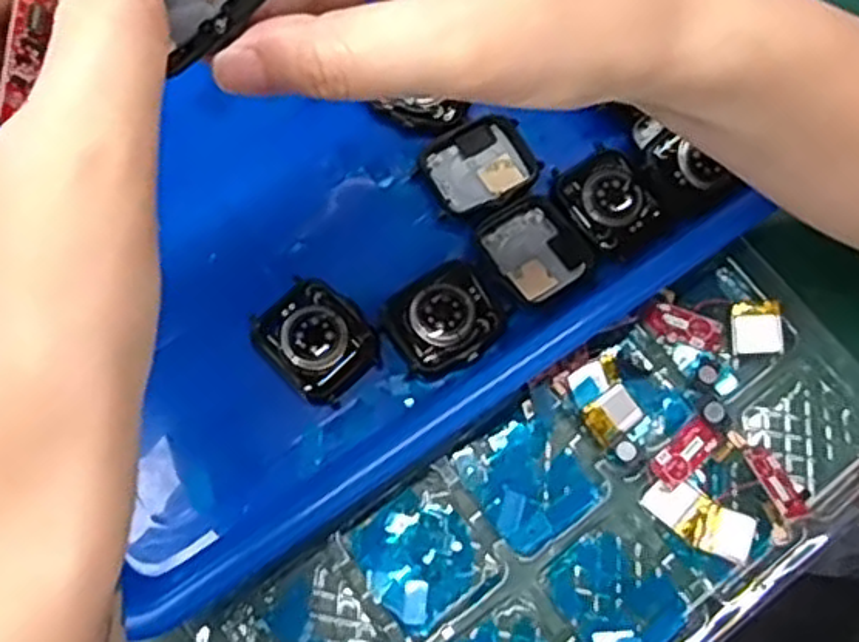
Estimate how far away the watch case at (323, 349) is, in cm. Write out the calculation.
Edges: (280, 298), (357, 381)
Actual size ≈ 4.3 cm
Size in the image = √((357 - 280)² + (381 - 298)²) = 113 px
Focal length ≈ 870 px
Distance = focal length × actual size / size in the image = 870 × 4.3 / 113 = 33.1 cm
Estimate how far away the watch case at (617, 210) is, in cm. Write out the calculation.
Edges: (579, 163), (637, 251)
Actual size ≈ 4.2 cm
Size in the image = √((637 - 579)² + (251 - 163)²) = 105 px
Distance = focal length × actual size / size in the image = 870 × 4.2 / 105 = 34.8 cm
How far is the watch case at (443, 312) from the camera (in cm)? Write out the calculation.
Edges: (395, 347), (488, 289)
Actual size ≈ 4.3 cm
Size in the image = √((488 - 395)² + (347 - 289)²) = 110 px
Distance = focal length × actual size / size in the image = 870 × 4.3 / 110 = 34.0 cm
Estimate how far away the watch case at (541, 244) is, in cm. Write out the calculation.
Edges: (503, 208), (564, 291)
Actual size ≈ 4.1 cm
Size in the image = √((564 - 503)² + (291 - 208)²) = 103 px
Distance = focal length × actual size / size in the image = 870 × 4.1 / 103 = 34.6 cm
